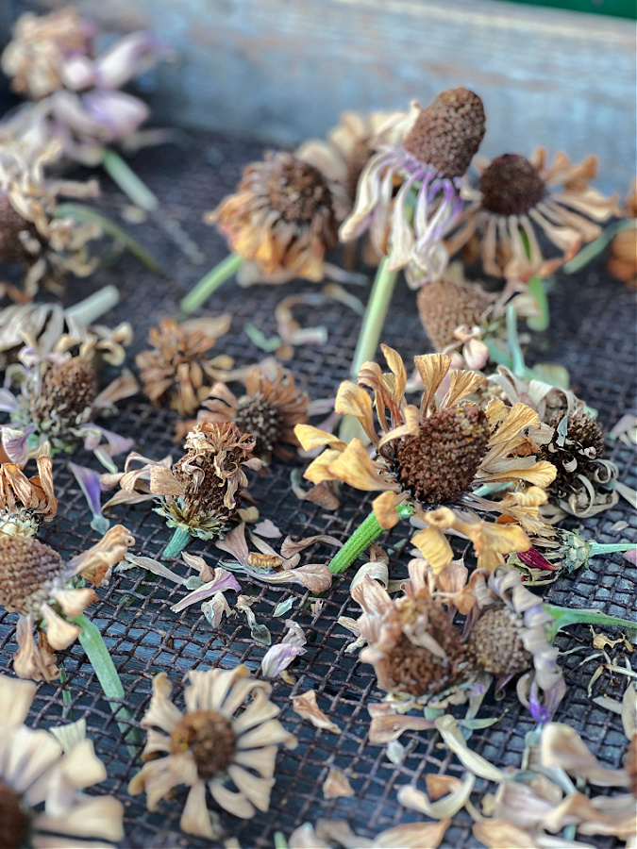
<question>What size is the dried flower head at (434, 451) along its longest edge, in millimeters? Just the number.</question>
<answer>50</answer>
<question>the dried coneflower at (211, 746), width
(Unit: millimeters) Just the number.</question>
<answer>32</answer>
<question>Can you tell how far the green stem at (105, 673) is from the camera, in millimeters? Just the number.</question>
<answer>260</answer>
<question>What is the true length of the dried zinnia flower at (419, 180), not its size in pixels, in millimeters? Just the number.</question>
<answer>45</answer>
<question>Please report the distance between the lens and the dried zinnia flower at (419, 180). (Unit: millimeters) Just the number.</question>
<answer>312</answer>
<question>Roughly how far is the green stem at (105, 673) from the dried flower head at (434, 451) in the actual scene, in millimeters? Just the number.</question>
<answer>78</answer>
<question>Estimate the physical length of the spiky seed cone at (443, 454) from the picture. (Unit: millimeters) Just the number.</question>
<answer>21</answer>
